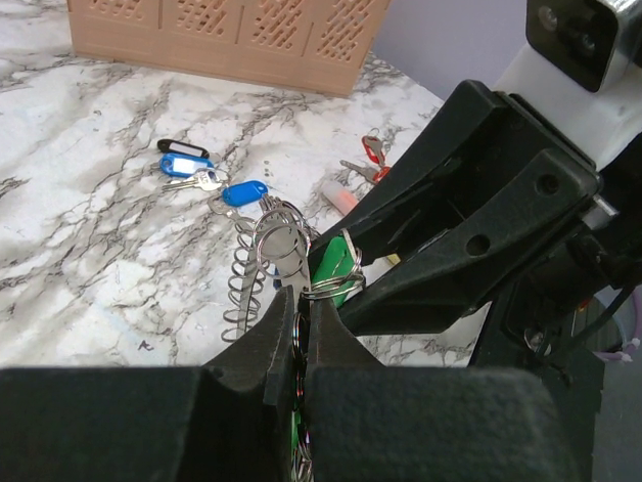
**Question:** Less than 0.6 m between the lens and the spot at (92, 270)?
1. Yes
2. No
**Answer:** 1. Yes

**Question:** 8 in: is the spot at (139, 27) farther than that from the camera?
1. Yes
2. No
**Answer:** 1. Yes

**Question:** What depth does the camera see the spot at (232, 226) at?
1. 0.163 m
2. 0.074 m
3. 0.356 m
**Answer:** 3. 0.356 m

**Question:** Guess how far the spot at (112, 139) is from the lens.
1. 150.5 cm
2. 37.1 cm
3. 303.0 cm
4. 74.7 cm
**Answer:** 2. 37.1 cm

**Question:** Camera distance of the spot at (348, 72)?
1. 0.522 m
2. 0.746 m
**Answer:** 1. 0.522 m

